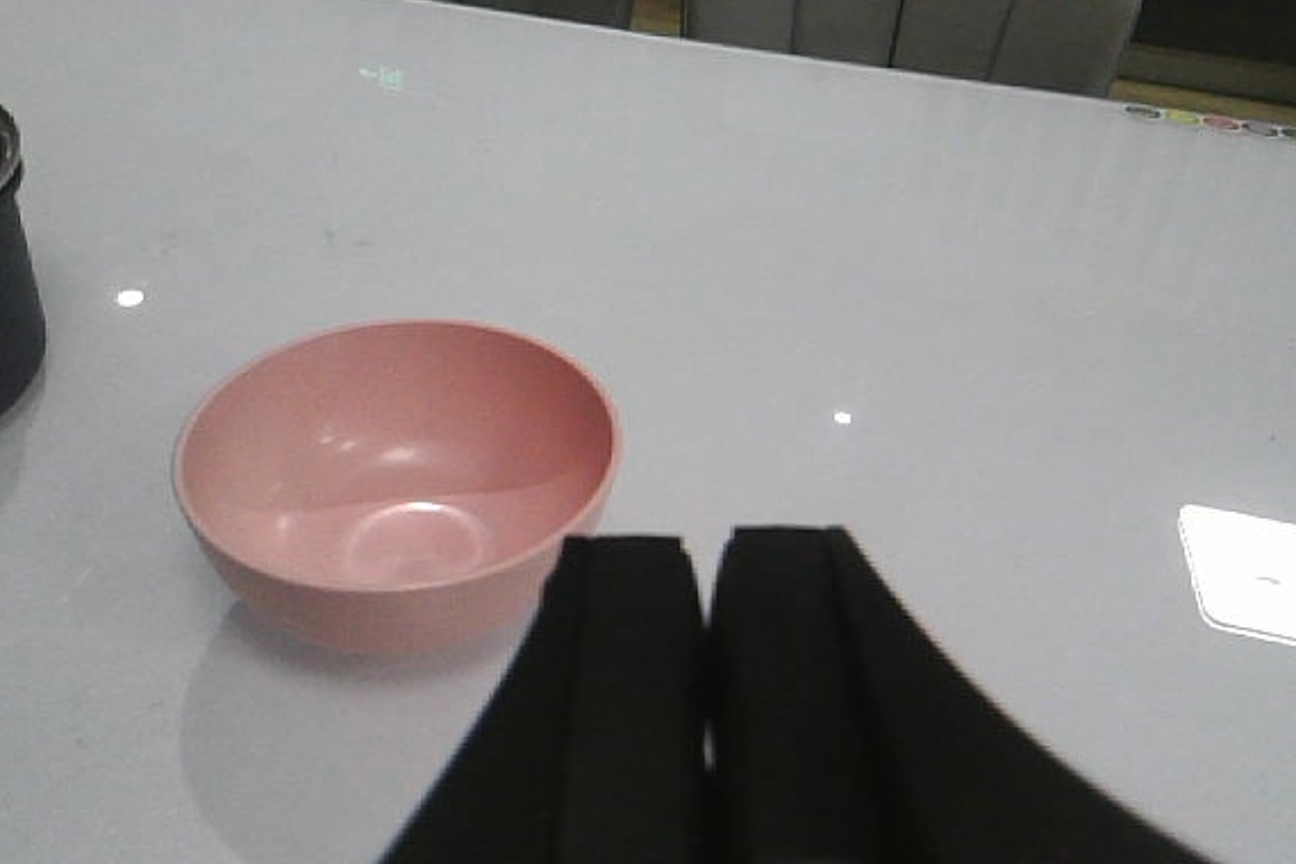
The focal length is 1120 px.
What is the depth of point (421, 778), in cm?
31.9
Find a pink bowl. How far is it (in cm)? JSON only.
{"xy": [385, 478], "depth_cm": 40.1}
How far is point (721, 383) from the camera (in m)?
0.496
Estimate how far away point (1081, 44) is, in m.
1.108
